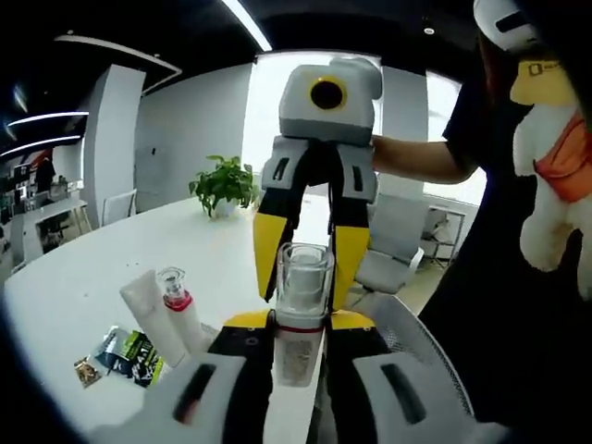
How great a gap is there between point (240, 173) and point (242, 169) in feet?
0.243

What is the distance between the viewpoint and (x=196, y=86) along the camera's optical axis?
2.218 metres

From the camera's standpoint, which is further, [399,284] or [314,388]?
[399,284]

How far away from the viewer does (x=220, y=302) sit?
0.396m

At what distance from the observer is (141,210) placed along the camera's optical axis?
2.861 m

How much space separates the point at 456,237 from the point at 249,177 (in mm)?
2455

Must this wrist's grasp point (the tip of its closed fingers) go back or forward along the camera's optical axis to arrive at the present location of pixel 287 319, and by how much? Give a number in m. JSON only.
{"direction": "back", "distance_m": 0.028}

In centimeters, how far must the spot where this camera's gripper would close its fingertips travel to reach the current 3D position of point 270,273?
3.0

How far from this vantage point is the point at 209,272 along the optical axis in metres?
0.507

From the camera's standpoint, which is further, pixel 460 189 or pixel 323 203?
pixel 460 189

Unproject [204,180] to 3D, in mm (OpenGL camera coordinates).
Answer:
(-503, 215, -932)

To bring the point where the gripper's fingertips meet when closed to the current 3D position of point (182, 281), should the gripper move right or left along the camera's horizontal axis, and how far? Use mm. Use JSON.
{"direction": "left", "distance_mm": 160}

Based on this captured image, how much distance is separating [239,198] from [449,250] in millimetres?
2905

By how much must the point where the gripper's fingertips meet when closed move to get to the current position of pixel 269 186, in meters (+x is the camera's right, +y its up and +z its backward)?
(-0.019, 0.075, -0.009)

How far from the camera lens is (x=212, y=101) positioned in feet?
7.457

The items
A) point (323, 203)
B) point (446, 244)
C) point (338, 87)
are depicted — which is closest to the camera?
point (338, 87)

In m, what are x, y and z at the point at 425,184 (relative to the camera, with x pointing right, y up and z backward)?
(1.694, 0.499, -2.223)

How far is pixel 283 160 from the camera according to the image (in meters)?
0.148

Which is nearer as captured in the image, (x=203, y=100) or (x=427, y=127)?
(x=427, y=127)

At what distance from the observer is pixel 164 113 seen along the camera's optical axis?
2.359 meters

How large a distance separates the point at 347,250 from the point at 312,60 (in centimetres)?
291.2

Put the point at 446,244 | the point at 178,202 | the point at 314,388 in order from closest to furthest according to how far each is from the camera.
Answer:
the point at 314,388
the point at 178,202
the point at 446,244

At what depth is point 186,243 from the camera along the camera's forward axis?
0.661 meters

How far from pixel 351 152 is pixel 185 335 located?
1.054 ft

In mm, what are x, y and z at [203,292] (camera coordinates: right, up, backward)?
(-238, -177, -419)

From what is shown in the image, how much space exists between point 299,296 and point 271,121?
2.633 meters

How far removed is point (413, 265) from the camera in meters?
1.051
